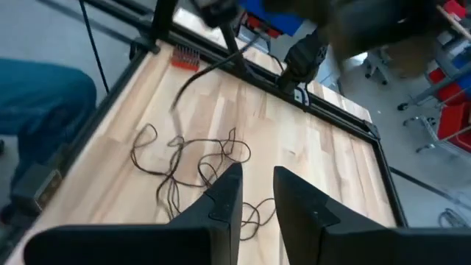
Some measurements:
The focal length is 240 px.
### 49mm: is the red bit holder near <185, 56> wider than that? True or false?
True

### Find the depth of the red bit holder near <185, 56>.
57.2cm or so.

